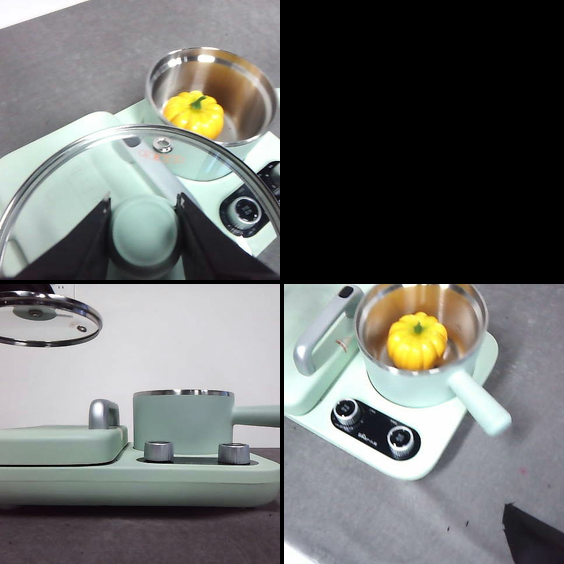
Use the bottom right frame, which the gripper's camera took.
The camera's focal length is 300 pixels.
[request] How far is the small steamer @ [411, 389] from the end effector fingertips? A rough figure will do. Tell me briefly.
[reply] About 0.26 m from the small steamer @ [411, 389].
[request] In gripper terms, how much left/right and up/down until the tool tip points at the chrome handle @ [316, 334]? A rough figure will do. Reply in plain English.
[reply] Needs 0.10 m left and 0.06 m up to point at the chrome handle @ [316, 334].
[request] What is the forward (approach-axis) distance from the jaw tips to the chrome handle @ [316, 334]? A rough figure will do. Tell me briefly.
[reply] About 0.30 m.
